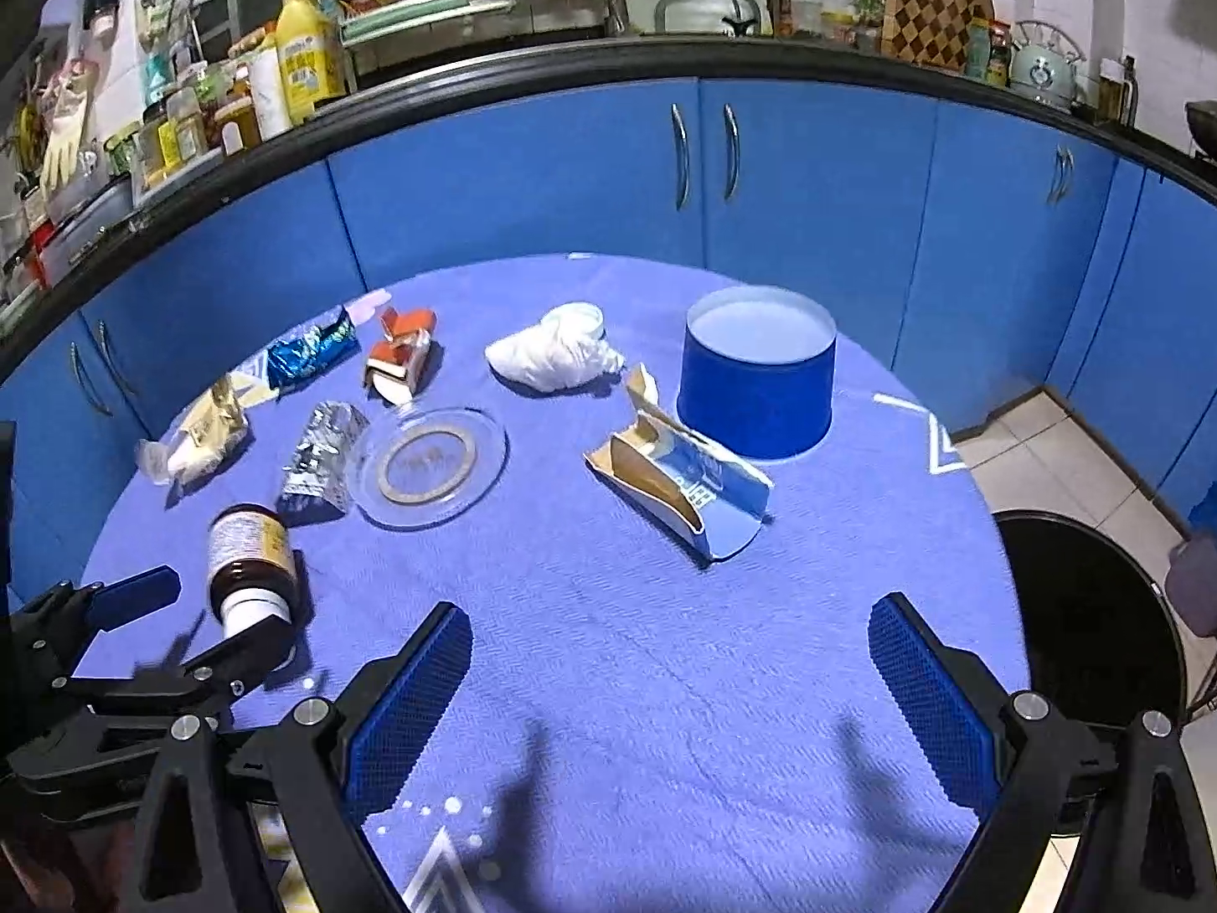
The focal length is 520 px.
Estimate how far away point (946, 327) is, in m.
0.817
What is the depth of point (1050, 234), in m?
0.736
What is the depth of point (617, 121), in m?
0.420
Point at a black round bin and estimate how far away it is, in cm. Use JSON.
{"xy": [1090, 608], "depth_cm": 27.8}
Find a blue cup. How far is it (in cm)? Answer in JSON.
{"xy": [755, 378], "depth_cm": 21.0}
